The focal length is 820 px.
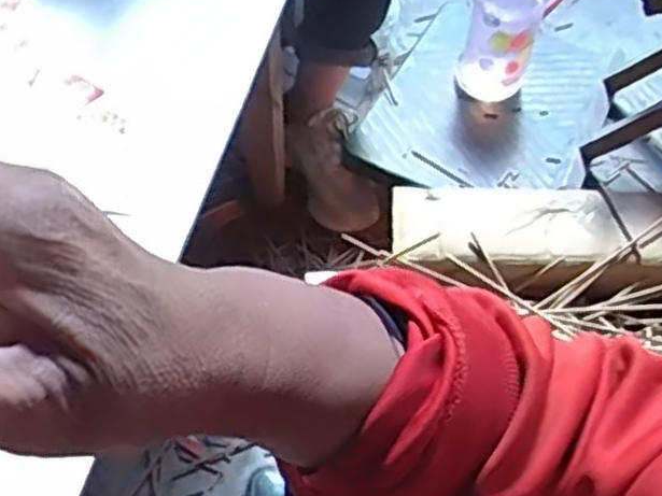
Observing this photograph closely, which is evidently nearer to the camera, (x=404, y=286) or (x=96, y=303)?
(x=96, y=303)

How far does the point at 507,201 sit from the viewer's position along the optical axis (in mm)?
891

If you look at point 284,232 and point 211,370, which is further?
point 284,232

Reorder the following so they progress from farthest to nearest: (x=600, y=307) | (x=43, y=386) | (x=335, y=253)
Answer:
(x=335, y=253)
(x=600, y=307)
(x=43, y=386)

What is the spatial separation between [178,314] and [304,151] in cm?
93.4

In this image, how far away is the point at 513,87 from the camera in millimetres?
1120

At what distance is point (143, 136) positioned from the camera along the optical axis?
65.2 cm

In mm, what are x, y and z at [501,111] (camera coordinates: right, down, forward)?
(229, -182, 1142)

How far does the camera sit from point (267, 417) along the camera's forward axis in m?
0.24

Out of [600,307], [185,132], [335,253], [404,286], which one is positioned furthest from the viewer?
[335,253]

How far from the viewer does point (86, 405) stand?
0.606 feet

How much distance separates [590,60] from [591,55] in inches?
0.44

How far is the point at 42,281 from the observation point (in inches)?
7.10

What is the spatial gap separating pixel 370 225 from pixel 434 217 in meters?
0.26

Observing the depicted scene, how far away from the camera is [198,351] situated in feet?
0.69

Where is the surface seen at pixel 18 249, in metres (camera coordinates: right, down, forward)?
(-0.068, 0.000, 0.178)

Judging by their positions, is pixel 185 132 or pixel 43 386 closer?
pixel 43 386

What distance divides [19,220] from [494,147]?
0.99 meters

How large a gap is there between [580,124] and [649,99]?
4.33 inches

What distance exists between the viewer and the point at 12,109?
662 mm

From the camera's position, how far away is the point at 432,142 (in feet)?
3.65

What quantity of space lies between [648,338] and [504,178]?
1.033ft

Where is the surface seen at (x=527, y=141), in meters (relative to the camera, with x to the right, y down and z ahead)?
(0.263, -0.140, 1.129)
